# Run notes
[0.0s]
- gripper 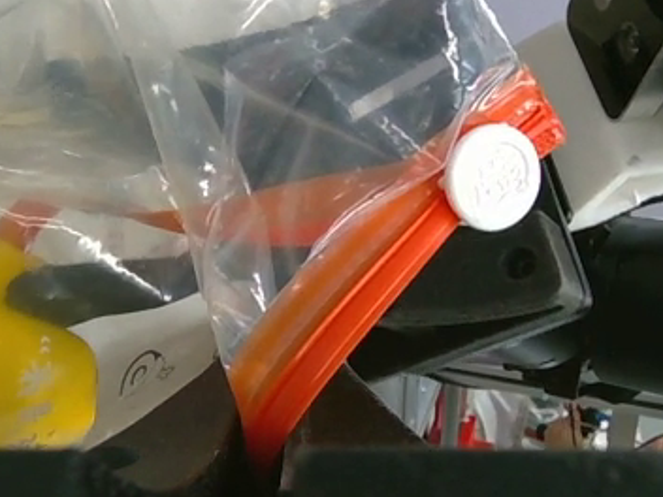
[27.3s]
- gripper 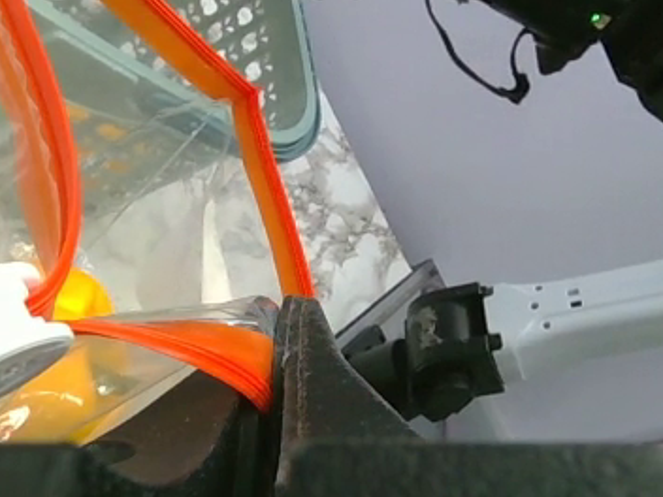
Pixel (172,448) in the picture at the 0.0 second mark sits 75 millimetres from the camera.
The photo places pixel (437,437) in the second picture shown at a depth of 753 millimetres.
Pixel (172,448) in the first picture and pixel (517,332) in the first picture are 117 millimetres apart.
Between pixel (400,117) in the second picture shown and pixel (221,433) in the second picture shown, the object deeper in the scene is pixel (400,117) in the second picture shown.
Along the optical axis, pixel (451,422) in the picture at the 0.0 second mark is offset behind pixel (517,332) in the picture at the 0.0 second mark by 1248 millimetres.
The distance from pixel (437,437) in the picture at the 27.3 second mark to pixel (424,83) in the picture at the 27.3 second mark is 395 millimetres.
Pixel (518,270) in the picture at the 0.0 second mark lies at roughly 171 millimetres from the camera.
